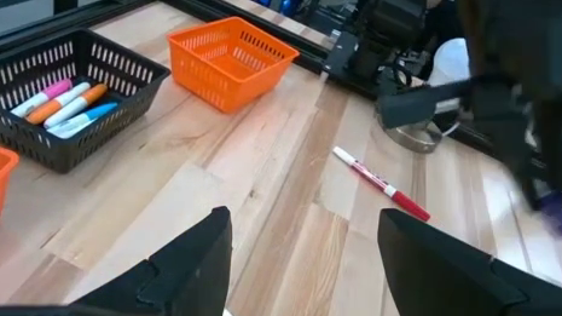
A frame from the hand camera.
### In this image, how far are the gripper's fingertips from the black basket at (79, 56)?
approx 40 cm

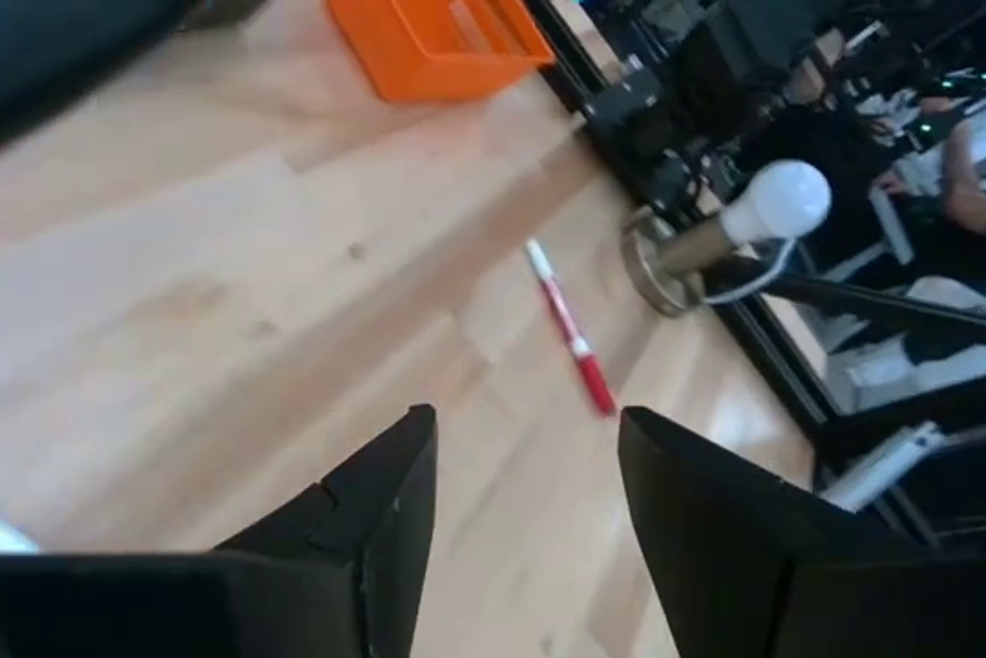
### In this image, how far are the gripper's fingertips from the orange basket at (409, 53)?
approx 32 cm

